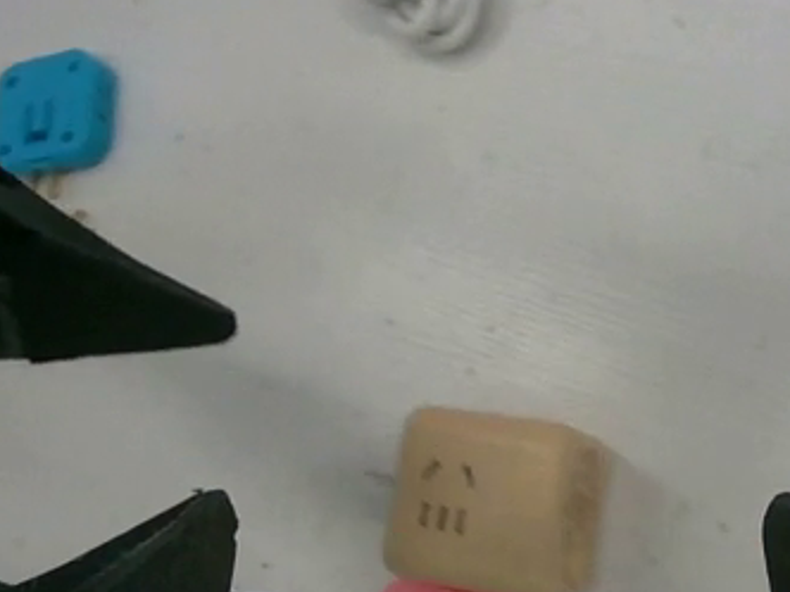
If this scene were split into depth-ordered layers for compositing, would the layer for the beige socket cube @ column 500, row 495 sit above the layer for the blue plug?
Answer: Yes
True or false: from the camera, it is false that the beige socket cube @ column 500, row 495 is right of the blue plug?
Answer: False
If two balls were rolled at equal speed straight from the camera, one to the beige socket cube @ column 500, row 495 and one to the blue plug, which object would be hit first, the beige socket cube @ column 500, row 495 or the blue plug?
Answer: The beige socket cube
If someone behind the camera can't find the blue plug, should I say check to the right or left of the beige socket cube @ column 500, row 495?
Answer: Left
